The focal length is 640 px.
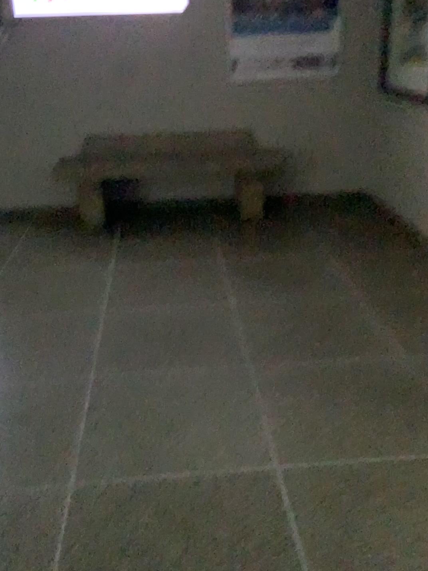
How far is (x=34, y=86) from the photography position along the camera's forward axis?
15.5ft

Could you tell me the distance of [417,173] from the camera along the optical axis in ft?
14.1

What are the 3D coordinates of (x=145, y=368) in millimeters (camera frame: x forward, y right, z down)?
(2719, -294, 353)

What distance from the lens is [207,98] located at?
16.0 feet

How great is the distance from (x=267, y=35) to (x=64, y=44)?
4.99ft

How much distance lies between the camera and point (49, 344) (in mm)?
2937

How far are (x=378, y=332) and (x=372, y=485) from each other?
1.05 m

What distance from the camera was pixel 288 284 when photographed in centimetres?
349

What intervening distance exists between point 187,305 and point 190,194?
1.65 m

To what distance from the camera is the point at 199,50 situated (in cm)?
474

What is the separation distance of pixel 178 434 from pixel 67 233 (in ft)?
8.06

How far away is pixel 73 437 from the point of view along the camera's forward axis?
2294mm

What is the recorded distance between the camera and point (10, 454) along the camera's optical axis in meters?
2.21

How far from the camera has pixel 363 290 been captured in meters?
3.39

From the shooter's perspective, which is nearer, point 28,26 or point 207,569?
point 207,569

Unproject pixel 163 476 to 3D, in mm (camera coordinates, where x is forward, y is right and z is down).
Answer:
(2085, -166, 620)

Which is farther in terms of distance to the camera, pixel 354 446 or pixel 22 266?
pixel 22 266

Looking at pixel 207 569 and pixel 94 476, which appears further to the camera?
pixel 94 476

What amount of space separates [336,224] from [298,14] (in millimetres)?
1642

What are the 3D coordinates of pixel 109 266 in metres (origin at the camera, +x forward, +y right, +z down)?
(3.81, -0.63, -0.12)

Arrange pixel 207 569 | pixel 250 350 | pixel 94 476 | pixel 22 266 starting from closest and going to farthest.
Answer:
1. pixel 207 569
2. pixel 94 476
3. pixel 250 350
4. pixel 22 266

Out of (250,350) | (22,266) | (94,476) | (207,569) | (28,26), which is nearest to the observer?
(207,569)

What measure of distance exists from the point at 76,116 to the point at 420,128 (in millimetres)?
2532
